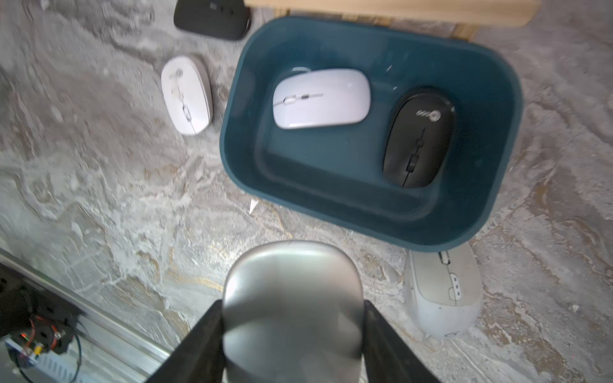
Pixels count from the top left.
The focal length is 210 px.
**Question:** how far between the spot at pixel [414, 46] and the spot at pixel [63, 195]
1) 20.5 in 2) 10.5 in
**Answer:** 1

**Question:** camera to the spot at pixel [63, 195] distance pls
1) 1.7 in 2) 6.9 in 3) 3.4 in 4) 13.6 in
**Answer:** 4

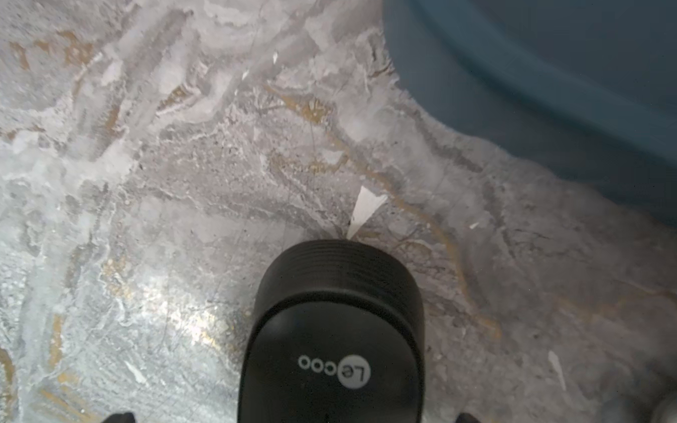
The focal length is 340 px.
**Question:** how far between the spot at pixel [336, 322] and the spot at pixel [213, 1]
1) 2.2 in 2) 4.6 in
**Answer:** 2

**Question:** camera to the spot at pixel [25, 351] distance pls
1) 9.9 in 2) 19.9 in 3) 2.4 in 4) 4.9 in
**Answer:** 4

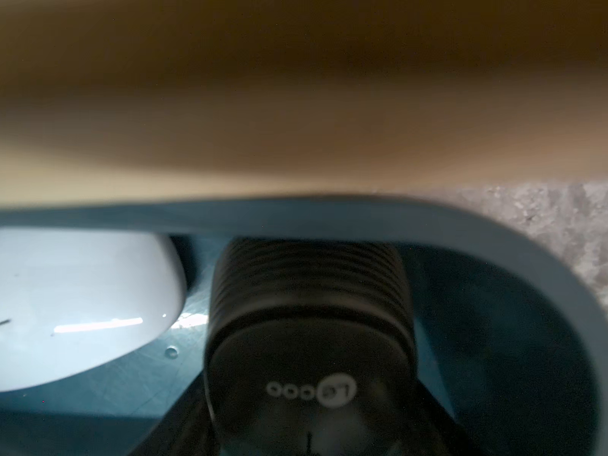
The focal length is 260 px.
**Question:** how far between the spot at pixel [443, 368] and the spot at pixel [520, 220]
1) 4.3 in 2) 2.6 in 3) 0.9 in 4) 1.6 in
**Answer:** 2

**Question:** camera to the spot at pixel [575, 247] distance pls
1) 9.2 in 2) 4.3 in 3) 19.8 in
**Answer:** 2

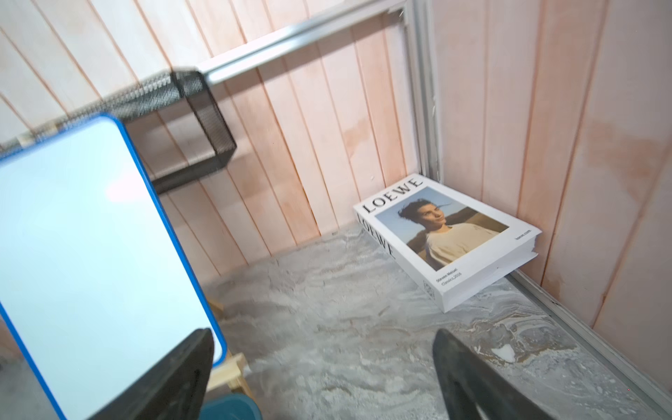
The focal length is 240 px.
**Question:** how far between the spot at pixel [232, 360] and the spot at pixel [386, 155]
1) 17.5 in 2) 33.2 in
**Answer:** 1

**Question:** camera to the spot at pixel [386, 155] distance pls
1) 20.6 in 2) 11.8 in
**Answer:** 1

